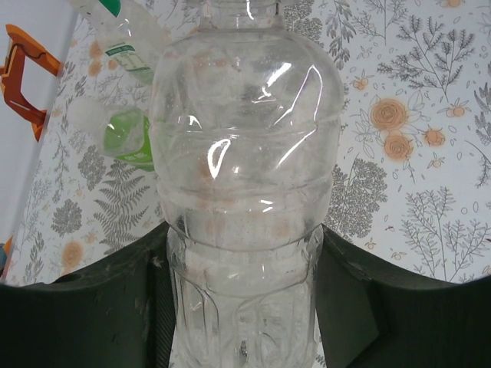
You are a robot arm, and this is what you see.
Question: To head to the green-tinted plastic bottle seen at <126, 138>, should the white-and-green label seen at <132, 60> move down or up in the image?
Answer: Down

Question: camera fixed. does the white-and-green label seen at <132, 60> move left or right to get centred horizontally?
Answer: Right

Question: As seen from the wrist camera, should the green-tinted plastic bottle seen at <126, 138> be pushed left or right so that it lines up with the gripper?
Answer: Right

